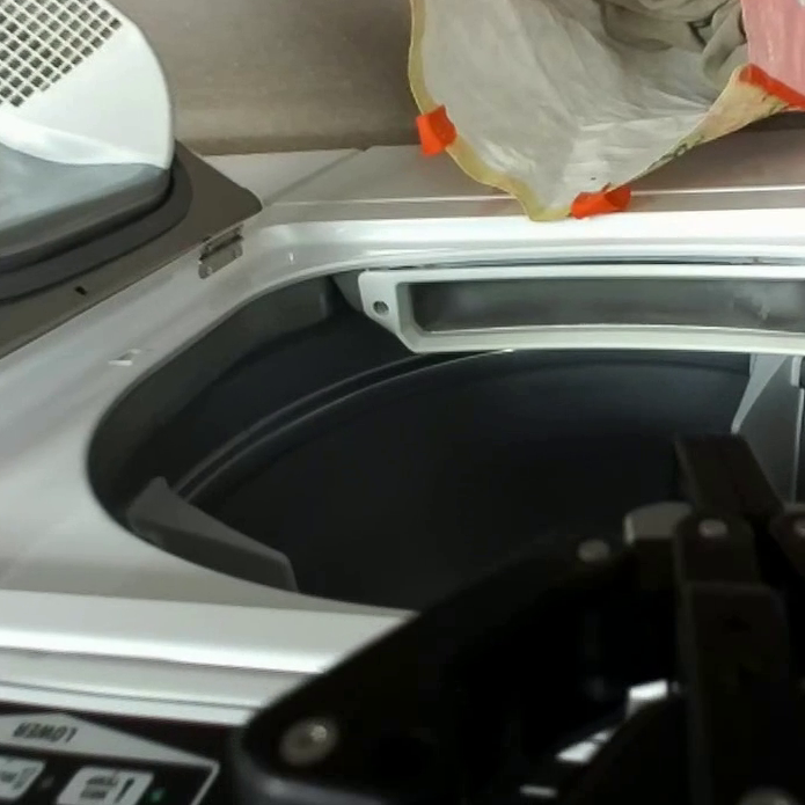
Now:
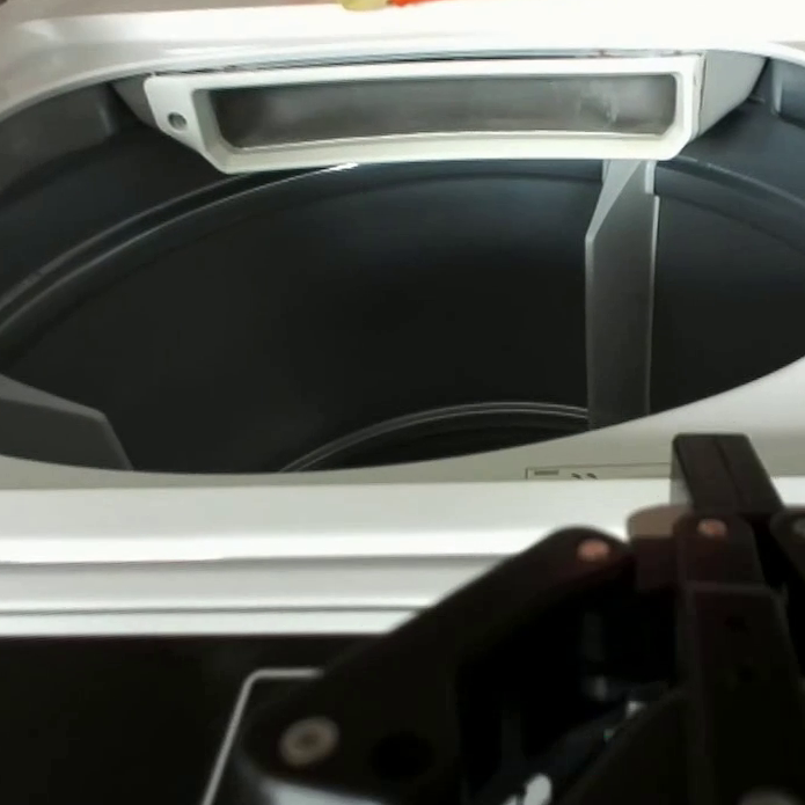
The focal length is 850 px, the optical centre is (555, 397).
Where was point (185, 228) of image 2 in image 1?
[371, 397]
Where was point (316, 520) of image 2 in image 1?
hidden
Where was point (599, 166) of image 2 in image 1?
[747, 358]
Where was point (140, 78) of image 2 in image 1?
[356, 272]
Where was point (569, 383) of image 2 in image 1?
hidden
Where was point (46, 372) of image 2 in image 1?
[242, 516]
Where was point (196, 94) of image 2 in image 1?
[399, 286]
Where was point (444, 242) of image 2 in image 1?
[595, 421]
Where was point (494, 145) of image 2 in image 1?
[650, 336]
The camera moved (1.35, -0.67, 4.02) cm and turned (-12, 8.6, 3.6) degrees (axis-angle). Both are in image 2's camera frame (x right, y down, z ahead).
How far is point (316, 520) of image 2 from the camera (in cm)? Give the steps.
Match in image 1: hidden, so can't triangulate
Depth by eye ≈ 22.4 cm
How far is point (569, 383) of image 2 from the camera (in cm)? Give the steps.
Match in image 1: hidden, so can't triangulate
Depth by eye ≈ 92.3 cm
